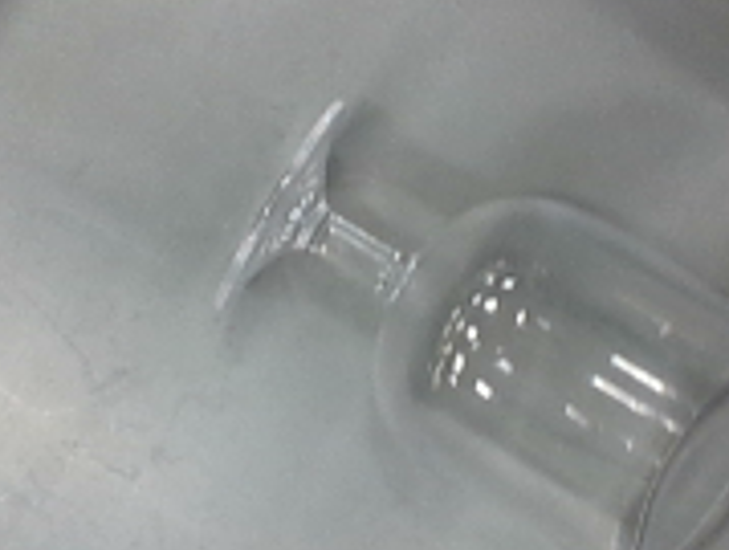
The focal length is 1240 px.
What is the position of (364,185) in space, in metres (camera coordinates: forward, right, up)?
(0.383, 0.000, 0.028)

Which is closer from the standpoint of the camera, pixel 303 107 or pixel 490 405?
pixel 490 405

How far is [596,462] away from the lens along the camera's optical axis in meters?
0.334

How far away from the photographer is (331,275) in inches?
15.05

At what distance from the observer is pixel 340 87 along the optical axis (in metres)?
0.382

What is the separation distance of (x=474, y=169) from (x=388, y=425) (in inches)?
3.31

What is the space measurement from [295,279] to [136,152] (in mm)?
60

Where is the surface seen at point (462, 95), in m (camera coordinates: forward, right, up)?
(0.385, 0.030, 0.055)

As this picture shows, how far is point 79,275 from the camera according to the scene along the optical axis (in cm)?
37.5

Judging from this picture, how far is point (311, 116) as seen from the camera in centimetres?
38.1

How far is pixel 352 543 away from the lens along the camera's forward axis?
384mm

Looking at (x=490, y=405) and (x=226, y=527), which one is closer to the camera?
(x=490, y=405)

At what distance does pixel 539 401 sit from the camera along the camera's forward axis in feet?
1.084

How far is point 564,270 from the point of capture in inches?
13.05

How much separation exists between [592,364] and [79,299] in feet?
0.503

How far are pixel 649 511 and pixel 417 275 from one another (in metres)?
0.089

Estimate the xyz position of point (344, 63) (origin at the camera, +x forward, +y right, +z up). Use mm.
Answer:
(381, -6, 64)

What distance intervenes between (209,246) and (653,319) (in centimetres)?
13.4

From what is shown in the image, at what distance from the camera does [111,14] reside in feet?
1.227

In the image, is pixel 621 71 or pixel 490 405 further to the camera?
pixel 621 71
